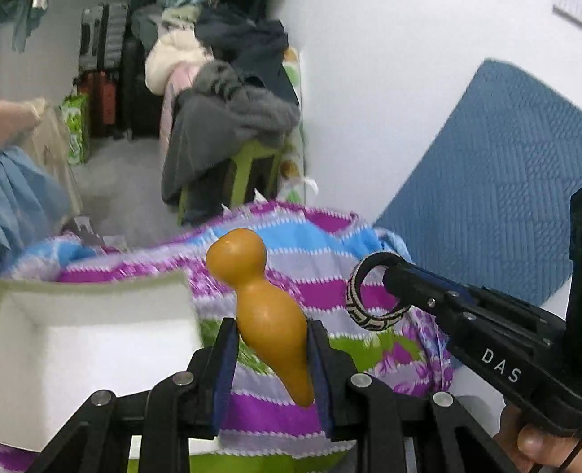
For my depth test, please say which of the point at <255, 389> and the point at <119, 158> is the farther object.

The point at <119, 158>, by depth.

What distance separates the point at <76, 322> from the camera (centimetres)?

Roughly 26.3 cm from the viewpoint.

Is the point at <344, 204> out past 40 cm from the camera? Yes or no?

yes

What is the distance between the camera and the point at <56, 159> (centimetres)?

56.1 cm, roughly.

I need to know if the point at <247, 226> is closer than 89 cm to the camera. Yes or no?

yes

How far is the point at <406, 322> located from the point at <56, 159> (centimetres)?

Around 97.1 cm, point to point.

distance camera the point at <406, 322>
Answer in centimetres.

It's roughly 46.1 cm from the lens.

